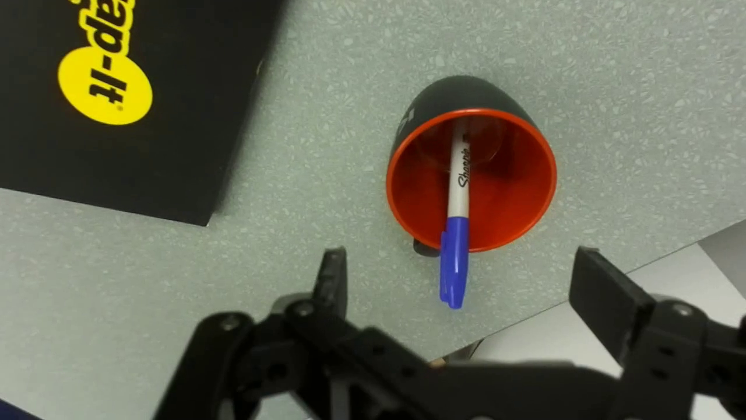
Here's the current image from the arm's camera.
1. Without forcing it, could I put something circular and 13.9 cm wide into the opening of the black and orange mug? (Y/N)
N
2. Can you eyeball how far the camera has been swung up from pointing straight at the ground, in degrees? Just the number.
35
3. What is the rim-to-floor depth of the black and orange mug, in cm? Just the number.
7.4
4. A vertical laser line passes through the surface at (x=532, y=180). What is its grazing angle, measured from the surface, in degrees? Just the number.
5
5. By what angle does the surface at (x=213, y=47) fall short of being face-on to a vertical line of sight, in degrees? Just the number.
19
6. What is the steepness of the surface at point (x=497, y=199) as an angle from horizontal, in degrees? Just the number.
85
